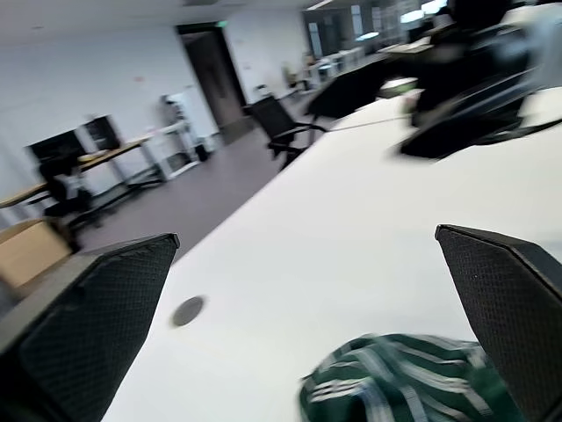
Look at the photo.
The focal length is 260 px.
Q: Find which of the spot at pixel [299, 395] and the spot at pixel [114, 388] lies farther from the camera.
A: spot at pixel [299, 395]
Q: Find which of the spot at pixel [90, 398] and the spot at pixel [203, 249] lies farther from the camera.
A: spot at pixel [203, 249]
Q: Find which of the spot at pixel [47, 302] and the spot at pixel [338, 251] lies farther from the camera.
A: spot at pixel [338, 251]
Q: What is the depth value of the spot at pixel [134, 308]? Use centimetres. Number only.
A: 7.3
Q: Determine the distance from the spot at pixel [299, 395] to the spot at pixel [90, 398]. Use centimetres. Number only.
A: 22.1
